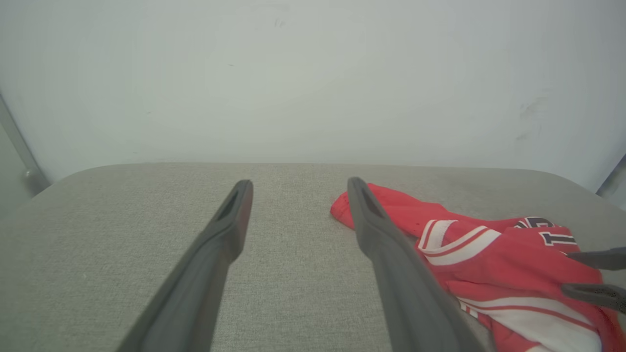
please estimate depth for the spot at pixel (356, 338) 20.7 centimetres.
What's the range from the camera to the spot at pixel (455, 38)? 54.9 centimetres.
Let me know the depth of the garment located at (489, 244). 20.8 centimetres.
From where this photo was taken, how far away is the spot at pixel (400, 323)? 5.7 centimetres.
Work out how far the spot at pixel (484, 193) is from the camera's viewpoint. 41.9 centimetres.
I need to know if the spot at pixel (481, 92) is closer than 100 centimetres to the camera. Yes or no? Yes.
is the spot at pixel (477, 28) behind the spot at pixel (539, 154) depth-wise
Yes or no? No.
